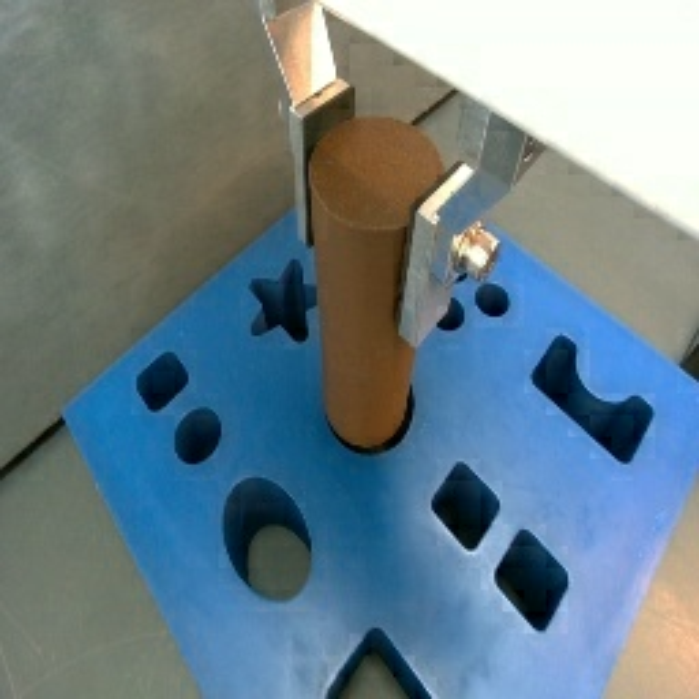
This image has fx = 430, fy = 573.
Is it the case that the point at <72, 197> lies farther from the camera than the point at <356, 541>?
yes
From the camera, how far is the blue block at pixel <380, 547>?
around 17.6 centimetres
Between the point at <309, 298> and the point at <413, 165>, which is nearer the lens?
the point at <413, 165>
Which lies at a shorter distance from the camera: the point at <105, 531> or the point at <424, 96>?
the point at <105, 531>
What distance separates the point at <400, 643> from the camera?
around 16.0 centimetres
